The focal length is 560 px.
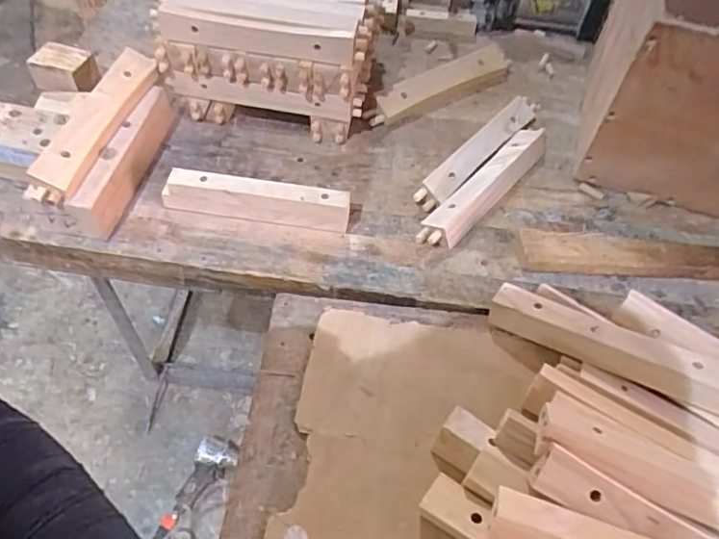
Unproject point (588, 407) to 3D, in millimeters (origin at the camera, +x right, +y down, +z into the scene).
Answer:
(223, 135, 550)

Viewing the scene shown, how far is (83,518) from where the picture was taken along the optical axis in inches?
10.36

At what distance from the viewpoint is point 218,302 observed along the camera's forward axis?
1.485m

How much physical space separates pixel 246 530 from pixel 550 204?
1.782ft

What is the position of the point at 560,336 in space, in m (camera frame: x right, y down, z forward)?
(0.212, 0.070, 0.595)

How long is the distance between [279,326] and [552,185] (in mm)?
430

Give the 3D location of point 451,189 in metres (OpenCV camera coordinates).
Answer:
(0.120, -0.105, 0.735)

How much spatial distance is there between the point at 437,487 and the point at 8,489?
34.1cm

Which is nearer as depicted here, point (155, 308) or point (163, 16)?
point (163, 16)

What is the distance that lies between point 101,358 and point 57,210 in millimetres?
880

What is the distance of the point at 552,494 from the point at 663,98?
47.0 centimetres

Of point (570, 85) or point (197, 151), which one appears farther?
point (570, 85)

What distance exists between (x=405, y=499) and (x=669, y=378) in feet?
0.927

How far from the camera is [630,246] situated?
0.680 meters

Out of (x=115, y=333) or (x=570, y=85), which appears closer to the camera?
(x=570, y=85)

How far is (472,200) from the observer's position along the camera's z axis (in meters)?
0.713

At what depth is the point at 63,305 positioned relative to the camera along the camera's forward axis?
150.2cm

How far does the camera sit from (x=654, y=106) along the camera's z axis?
2.187ft

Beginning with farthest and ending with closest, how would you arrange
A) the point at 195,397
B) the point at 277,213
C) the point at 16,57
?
the point at 16,57
the point at 195,397
the point at 277,213

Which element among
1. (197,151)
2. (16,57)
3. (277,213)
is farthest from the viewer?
(16,57)

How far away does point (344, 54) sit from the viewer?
70.8 centimetres

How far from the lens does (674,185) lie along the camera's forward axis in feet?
2.430

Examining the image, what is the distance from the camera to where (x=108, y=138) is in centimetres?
71.1
